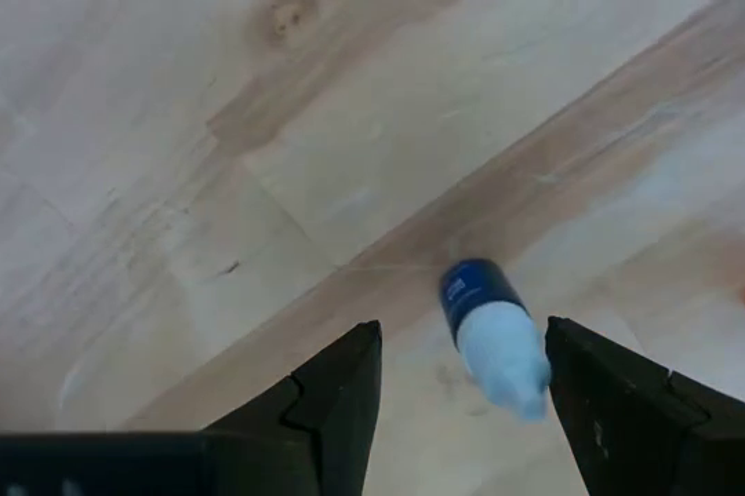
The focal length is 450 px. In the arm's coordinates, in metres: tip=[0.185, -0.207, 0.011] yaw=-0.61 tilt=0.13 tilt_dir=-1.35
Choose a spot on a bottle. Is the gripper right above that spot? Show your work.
Bottle: pixel (495, 336)
Spot straight below the gripper: (460, 330)
Offset right in the picture ≈ 0.007 m
Offset up in the picture ≈ 0.005 m
Picture right, in the arm's axes = (cos(yaw), sin(yaw)) = (cos(-0.61), sin(-0.61)) = (0.820, -0.573)
Picture up, in the arm's axes = (-sin(yaw), cos(yaw)) = (0.573, 0.820)
Move = offset right · picture right + offset up · picture up = 0.007 · (0.820, -0.573) + 0.005 · (0.573, 0.820) = (0.009, 0.000) m
New position = tip + move = (0.185, -0.207) + (0.009, 0.000) = (0.194, -0.207) m
Length of the move = √(0.009² + 0.000²) = 0.009 m
Lined up (within 0.02 m)? 0.009 < 0.02, so yes
